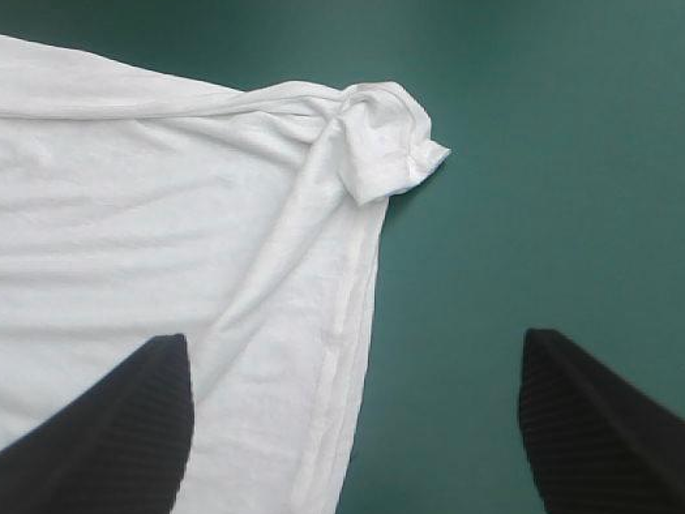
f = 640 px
Not the pixel distance, the real one: how far is point [346, 343] from point [671, 209] (mm)? Number only. 235
From the camera, how far is point [409, 121] (mm)? Number only. 453
At what distance from the camera does point [671, 209] appear (mm)? Number only. 432
If I'm looking through this camera, how far away is point [441, 420] (mm)? Number only. 385
How far does the camera sit from point [346, 343] (mm)? Number only. 399
What's the depth to point [251, 373] (mm)? Number only. 387
Given 200 mm, is point [302, 408] nearer the camera than that? (Y/N) N.
